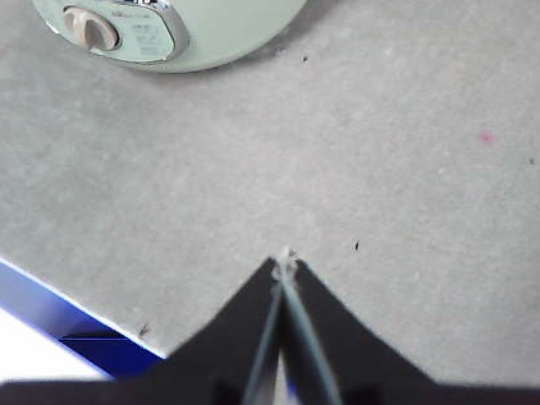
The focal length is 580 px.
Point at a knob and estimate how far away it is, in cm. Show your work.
Location: (95, 33)
Edge pixels: (65, 18), (116, 44)
Apparent span = sqrt((116 - 65)**2 + (44 - 18)**2) = 57 px
Physical span ~ 3.8 cm
Distance from the camera = focal length * physical span / apparent span = 580 * 3.8 / 57 = 38.7 cm
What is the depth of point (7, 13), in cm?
51.2
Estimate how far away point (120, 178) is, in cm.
44.7
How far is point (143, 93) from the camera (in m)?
0.474
